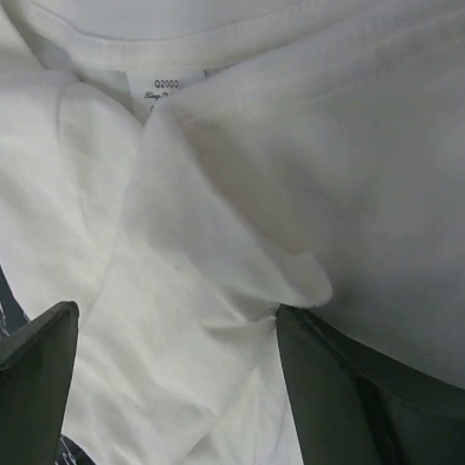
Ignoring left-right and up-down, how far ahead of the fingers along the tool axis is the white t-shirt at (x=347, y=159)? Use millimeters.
9

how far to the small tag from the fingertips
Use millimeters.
70

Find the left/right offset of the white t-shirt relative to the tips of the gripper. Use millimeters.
right by 43

